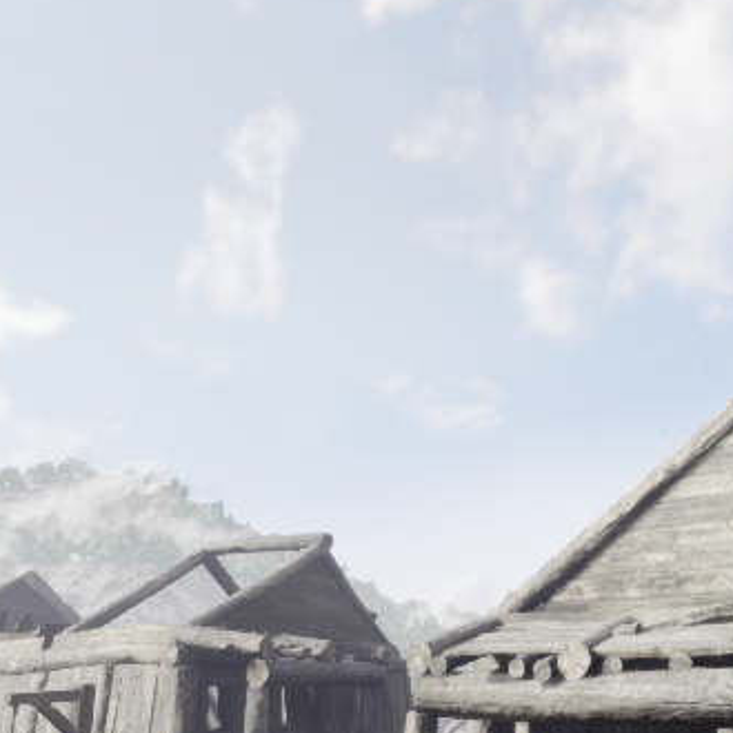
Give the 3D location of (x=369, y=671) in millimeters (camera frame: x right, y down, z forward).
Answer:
(106, 7386, 16166)

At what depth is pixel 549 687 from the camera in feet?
26.5

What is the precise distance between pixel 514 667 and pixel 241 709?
9213mm

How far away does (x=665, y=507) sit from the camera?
34.2ft

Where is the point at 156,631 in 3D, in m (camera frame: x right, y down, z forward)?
(-4.55, 5.93, 15.23)

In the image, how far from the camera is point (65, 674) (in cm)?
1637

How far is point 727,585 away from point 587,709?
3267mm

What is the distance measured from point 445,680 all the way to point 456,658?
1.32ft

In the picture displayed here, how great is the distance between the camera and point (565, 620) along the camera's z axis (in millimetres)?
10382

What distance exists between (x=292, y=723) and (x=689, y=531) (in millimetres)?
11412

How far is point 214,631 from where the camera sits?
1428 cm

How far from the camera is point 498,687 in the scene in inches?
332

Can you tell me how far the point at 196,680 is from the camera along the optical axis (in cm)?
1432

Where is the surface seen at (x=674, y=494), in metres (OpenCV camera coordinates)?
(4.71, 2.03, 10.42)

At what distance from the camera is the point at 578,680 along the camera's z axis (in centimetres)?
794

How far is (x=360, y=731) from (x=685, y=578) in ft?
40.1

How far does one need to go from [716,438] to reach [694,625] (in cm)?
287

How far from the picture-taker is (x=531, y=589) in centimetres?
1114
